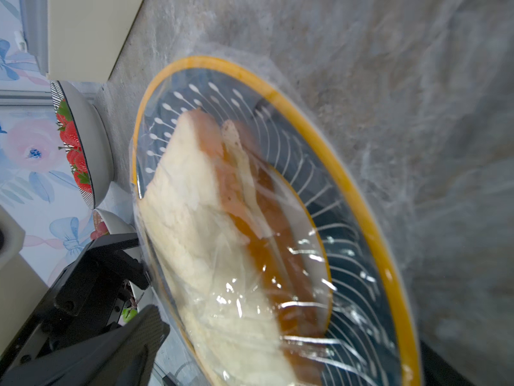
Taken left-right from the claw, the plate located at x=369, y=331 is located 4 cm right.
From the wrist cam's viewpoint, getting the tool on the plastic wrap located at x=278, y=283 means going up.
